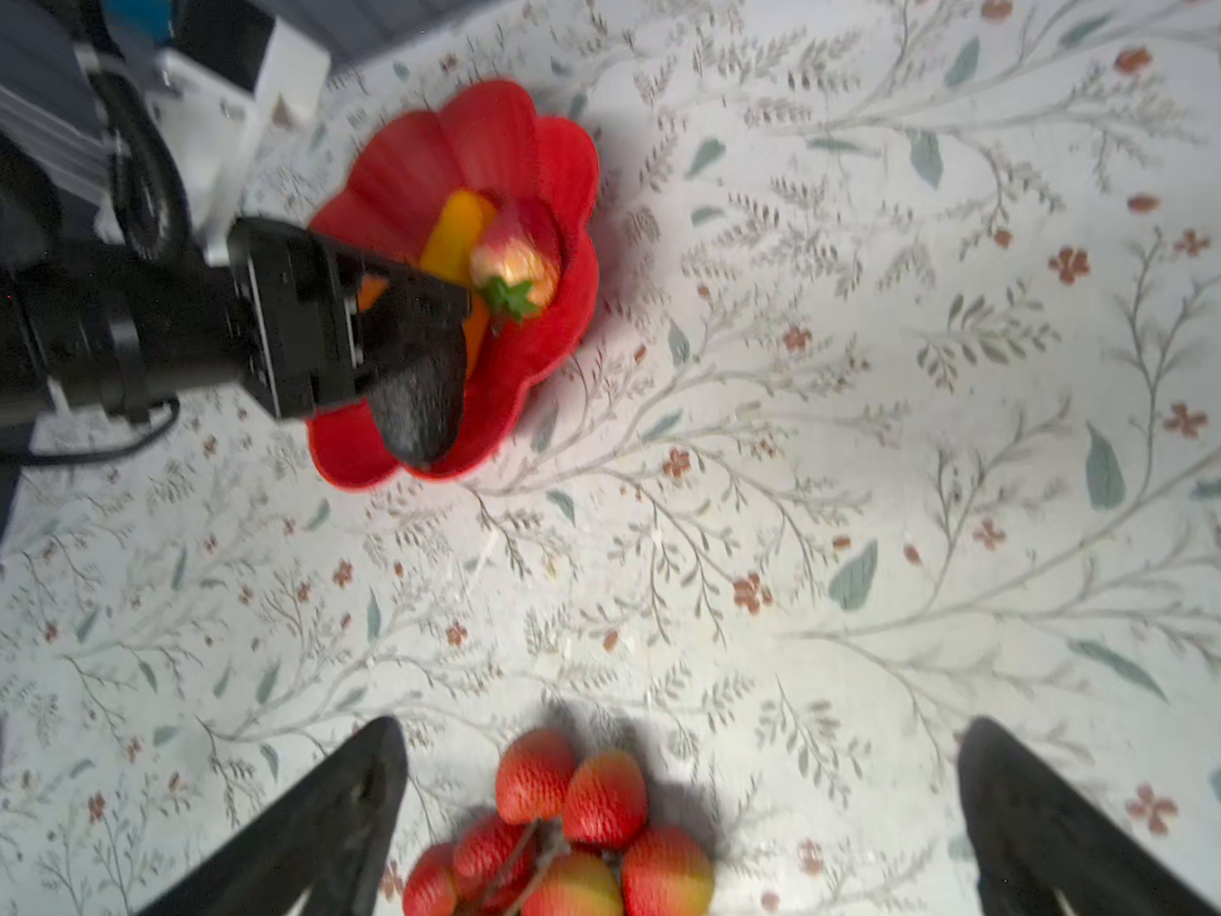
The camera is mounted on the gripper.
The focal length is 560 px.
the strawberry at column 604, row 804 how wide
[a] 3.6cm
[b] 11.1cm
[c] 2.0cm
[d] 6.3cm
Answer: a
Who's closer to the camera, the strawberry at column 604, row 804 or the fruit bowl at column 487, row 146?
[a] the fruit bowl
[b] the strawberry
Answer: b
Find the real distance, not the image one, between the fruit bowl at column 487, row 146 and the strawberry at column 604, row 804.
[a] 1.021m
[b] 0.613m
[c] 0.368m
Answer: c
